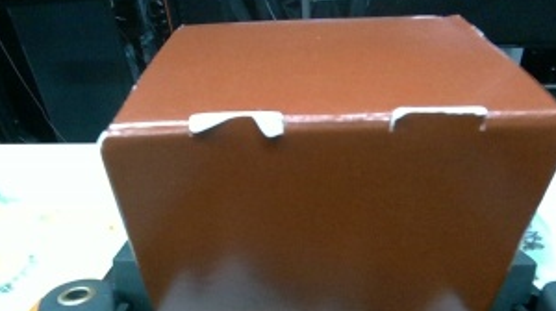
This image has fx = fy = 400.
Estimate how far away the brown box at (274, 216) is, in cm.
5.4
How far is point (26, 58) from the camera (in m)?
1.344
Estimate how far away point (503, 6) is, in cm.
72.5
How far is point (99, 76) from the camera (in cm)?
144.3
